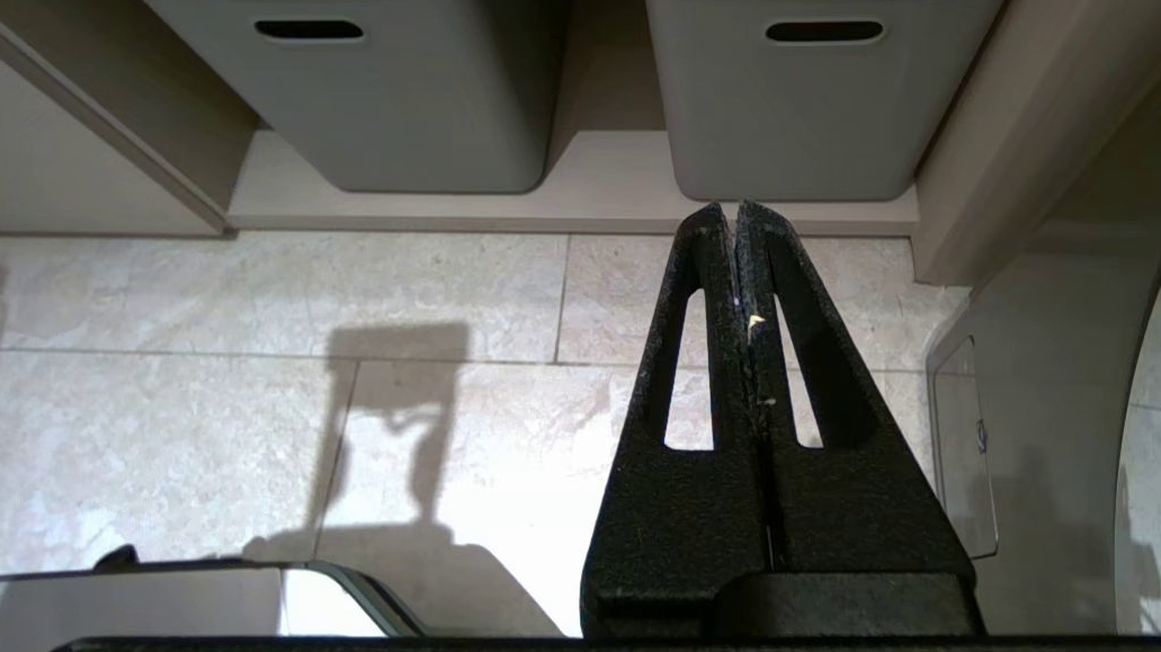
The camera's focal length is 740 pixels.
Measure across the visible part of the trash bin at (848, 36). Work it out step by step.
True size ≈ 22.5 cm
Endpoints: (652, 36), (982, 36)
Apparent size = 982 − 652 = 330 px
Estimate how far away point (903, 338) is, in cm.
69.9
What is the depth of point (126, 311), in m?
0.748
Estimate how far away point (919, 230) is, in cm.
70.5
